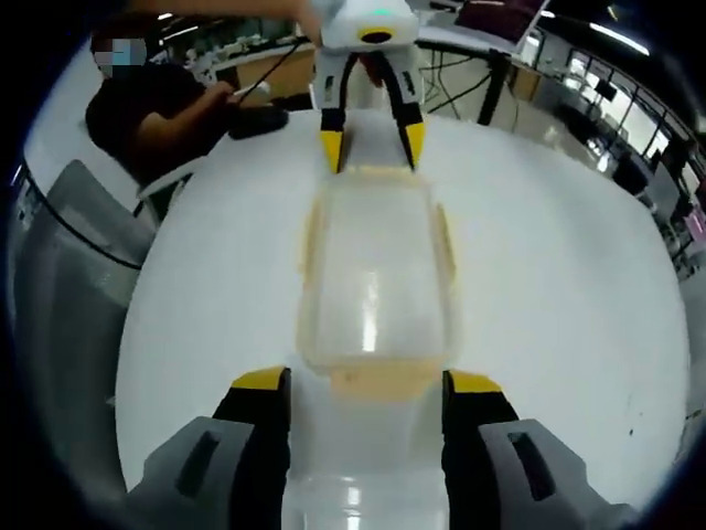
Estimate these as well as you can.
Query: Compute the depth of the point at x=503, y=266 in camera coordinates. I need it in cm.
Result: 17.6 cm
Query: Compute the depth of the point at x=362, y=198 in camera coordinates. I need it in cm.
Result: 21.0 cm
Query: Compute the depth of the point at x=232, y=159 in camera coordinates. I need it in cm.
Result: 25.3 cm
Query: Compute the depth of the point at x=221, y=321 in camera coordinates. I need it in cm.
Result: 15.3 cm
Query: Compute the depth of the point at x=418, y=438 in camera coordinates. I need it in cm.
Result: 11.7 cm
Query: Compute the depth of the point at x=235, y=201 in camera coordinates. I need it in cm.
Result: 21.2 cm
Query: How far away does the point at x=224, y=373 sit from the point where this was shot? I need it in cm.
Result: 13.4 cm
